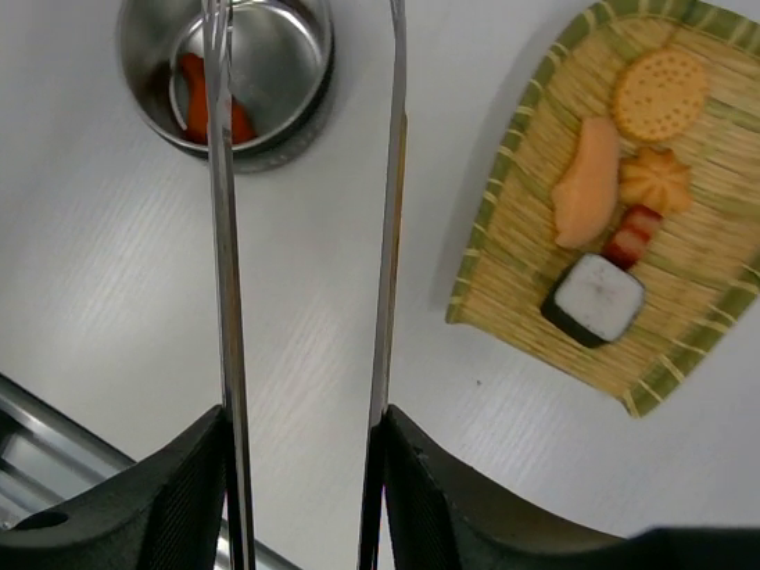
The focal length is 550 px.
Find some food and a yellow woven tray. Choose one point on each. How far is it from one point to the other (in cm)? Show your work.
Food: pixel (585, 194), depth ≈ 31.0 cm
Yellow woven tray: pixel (699, 269), depth ≈ 30.7 cm
Difference in the image plane ≈ 7.8 cm
Depth difference = 31.0 - 30.7 = 0.3 cm
Total distance = sqrt(difference in the image plane^2 + depth difference^2) = sqrt(7.8^2 + 0.3^2) = 7.8 cm
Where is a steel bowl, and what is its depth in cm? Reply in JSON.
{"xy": [283, 38], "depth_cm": 33.3}
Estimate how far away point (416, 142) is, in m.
0.34
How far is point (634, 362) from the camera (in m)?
0.31
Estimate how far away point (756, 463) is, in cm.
32.9
